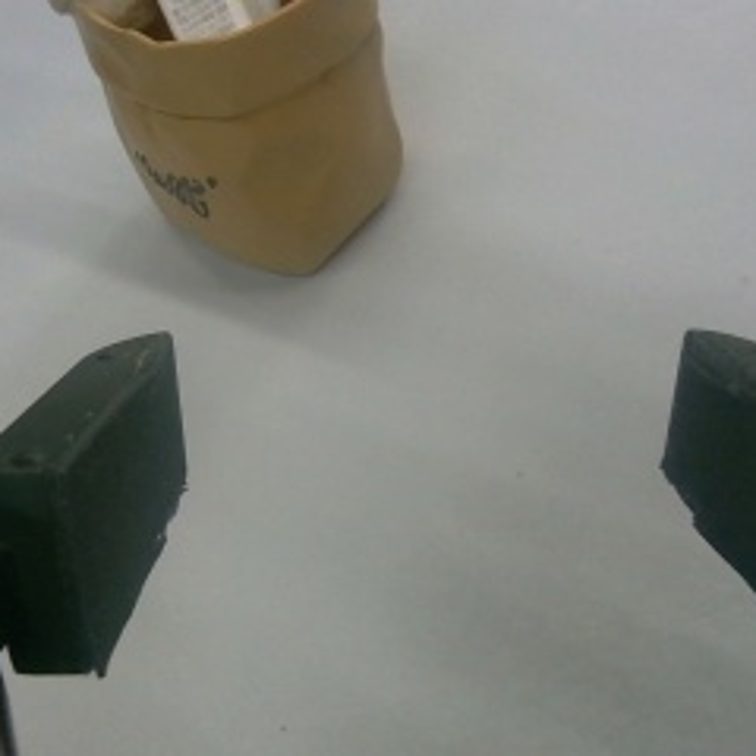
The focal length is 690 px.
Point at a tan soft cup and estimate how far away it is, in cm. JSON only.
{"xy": [253, 121], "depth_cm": 16.0}
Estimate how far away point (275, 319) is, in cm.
19.9
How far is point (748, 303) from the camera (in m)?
0.178
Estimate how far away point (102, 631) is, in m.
0.073
